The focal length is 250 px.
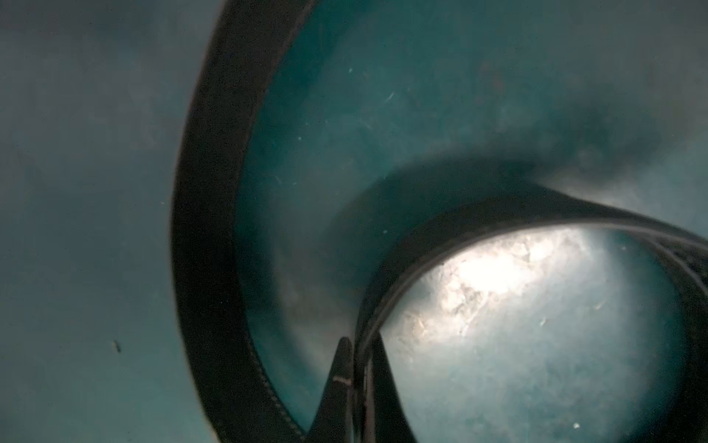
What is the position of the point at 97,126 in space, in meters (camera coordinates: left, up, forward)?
(0.110, 0.037, 0.107)

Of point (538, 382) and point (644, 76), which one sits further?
point (538, 382)

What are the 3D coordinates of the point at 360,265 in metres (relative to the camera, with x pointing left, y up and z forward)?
(-0.004, -0.019, 0.104)

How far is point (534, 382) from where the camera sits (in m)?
0.103

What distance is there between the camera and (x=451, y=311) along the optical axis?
101 mm

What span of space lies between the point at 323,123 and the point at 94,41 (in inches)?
3.92

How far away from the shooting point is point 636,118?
0.079 m

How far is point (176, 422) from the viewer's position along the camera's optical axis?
13.8cm

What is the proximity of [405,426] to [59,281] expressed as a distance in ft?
0.590

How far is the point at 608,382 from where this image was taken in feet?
0.323

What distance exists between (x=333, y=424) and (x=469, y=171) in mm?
84

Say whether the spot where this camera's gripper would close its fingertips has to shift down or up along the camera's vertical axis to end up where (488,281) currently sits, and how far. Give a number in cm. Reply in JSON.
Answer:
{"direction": "up", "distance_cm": 2.7}

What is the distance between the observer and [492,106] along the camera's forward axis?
0.084 metres

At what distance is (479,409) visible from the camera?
0.356ft

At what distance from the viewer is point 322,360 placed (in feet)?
0.378

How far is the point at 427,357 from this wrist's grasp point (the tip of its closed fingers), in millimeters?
34

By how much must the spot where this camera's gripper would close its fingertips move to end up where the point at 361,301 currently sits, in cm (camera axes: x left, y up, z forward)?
(-0.4, 1.6, 1.1)

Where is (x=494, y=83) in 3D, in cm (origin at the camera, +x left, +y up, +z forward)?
(-4.8, 4.1, 8.3)

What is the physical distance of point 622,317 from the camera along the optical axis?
9.2 cm

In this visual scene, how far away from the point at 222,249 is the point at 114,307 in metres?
0.075

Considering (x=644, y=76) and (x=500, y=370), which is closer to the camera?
(x=644, y=76)

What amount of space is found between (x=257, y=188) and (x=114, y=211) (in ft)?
0.242

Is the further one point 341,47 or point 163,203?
point 163,203

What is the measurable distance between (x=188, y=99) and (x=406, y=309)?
4.69 inches

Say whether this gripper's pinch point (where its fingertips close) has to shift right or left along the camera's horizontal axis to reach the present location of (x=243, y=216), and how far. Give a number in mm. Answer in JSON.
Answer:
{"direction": "left", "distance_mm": 46}
